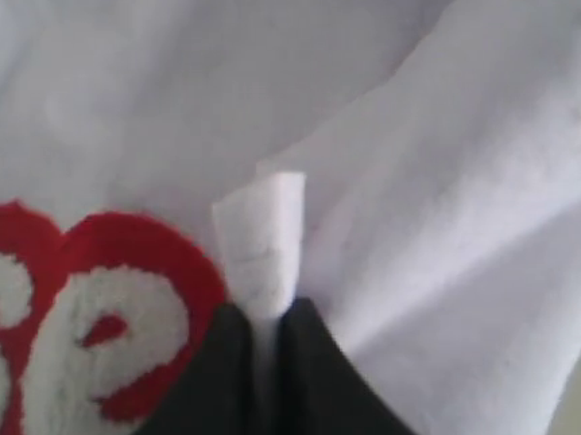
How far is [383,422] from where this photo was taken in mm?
81

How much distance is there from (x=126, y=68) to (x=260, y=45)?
3.5 cm

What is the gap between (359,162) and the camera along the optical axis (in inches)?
6.14

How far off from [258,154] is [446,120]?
4.5 cm

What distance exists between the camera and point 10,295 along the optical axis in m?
0.16

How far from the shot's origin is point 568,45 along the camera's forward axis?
15.5 cm

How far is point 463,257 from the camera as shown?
155 millimetres

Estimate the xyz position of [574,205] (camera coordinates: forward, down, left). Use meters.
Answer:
(0.158, -0.003, -0.066)

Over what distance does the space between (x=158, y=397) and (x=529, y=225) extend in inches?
3.67

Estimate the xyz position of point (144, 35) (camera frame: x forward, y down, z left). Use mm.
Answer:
(165, -46, 37)

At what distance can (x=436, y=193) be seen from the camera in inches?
5.92

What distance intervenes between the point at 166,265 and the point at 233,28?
0.203 ft

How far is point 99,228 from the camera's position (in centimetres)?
15.9

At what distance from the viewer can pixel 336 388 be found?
0.09 meters

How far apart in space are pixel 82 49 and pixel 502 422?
0.433 feet

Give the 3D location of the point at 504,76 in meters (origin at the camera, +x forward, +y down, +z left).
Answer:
(0.156, -0.033, -0.050)

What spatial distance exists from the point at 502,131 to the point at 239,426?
10.1 cm

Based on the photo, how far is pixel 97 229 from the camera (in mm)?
159
